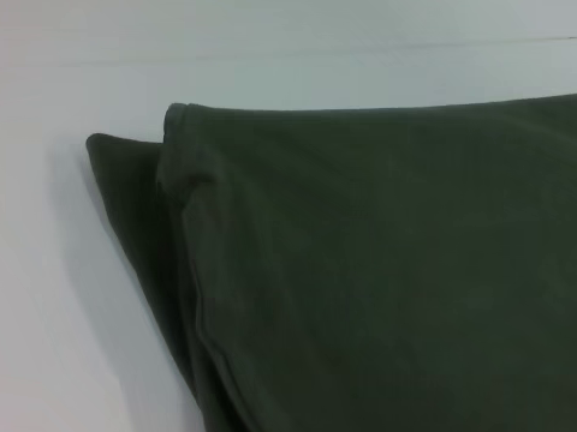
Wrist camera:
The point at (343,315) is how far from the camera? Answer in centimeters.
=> 27.8 cm
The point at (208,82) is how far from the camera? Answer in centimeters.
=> 36.7 cm
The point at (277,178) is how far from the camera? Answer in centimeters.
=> 32.6 cm
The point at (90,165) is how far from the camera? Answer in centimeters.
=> 30.2 cm
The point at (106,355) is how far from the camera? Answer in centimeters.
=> 24.2 cm
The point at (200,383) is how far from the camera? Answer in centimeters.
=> 24.5 cm
